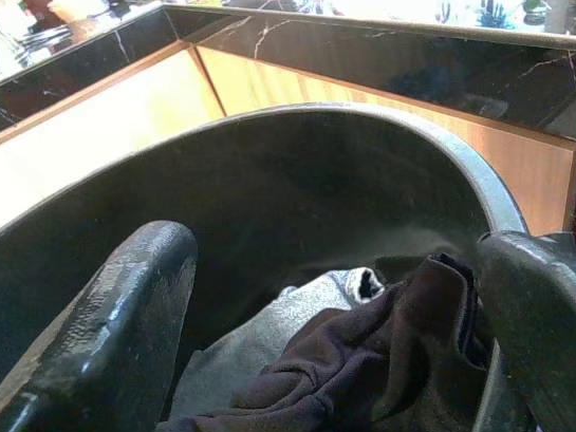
**How much distance separates the camera from the surface at (398, 94)?**
54.1 cm

**Tell me how far into the scene the grey garment at (276, 318) sits, measured from the camera.**
27.5 cm

**Is the camera closer to the surface at (62, 224) than to the surface at (369, 151)?**
Nope

**In this image, which is closer: the surface at (23, 170) or the surface at (123, 161)?**
The surface at (123, 161)

